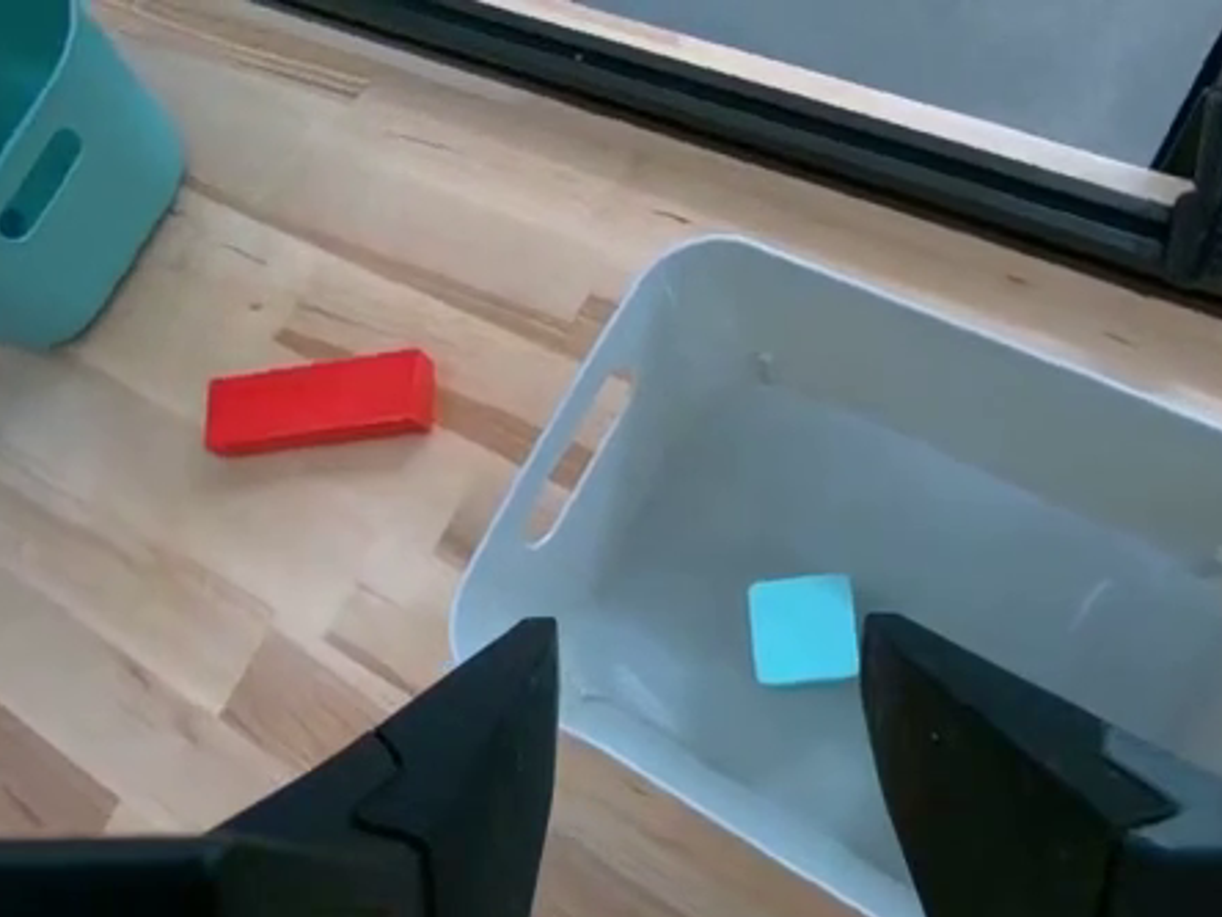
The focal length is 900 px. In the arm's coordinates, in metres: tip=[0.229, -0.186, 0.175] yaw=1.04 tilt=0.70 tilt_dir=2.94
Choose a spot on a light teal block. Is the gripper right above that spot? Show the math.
Light teal block: pixel (802, 631)
Spot straight below the gripper: (826, 725)
Error right in the picture ≈ -0.004 m
Error up in the picture ≈ 0.024 m
Picture right, in the arm's axes = (cos(yaw), sin(yaw)) = (cos(1.04), sin(1.04)) = (0.506, 0.862)
Picture up, in the arm's axes = (-sin(yaw), cos(yaw)) = (-0.862, 0.506)
Move = error right * picture right + error up * picture up = -0.004 * (0.506, 0.862) + 0.024 * (-0.862, 0.506) = (-0.023, 0.009) m
Goal = tip + move = (0.229, -0.186) + (-0.023, 0.009) = (0.206, -0.177) m
Length of the move = sqrt((-0.023)^2 + 0.009^2) = 0.025 m
Lined up (within 0.02 m)? 0.025 >= 0.02, so no
